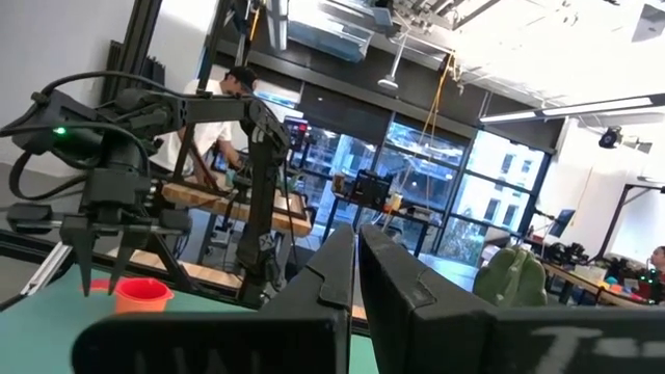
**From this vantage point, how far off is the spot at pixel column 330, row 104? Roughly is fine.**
4.3 meters

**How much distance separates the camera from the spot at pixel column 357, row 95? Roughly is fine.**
4.3 meters

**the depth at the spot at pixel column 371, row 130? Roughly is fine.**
4.3 meters

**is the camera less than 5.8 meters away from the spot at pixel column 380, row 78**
Yes

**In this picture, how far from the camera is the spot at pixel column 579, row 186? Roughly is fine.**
4.2 meters

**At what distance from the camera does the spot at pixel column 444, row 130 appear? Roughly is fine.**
4.4 meters

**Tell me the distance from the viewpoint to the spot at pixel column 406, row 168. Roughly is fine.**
4.4 meters

